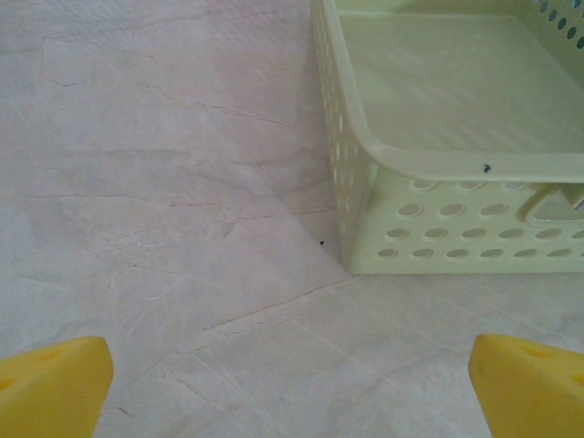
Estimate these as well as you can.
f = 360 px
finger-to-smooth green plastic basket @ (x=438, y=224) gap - 7 centimetres.
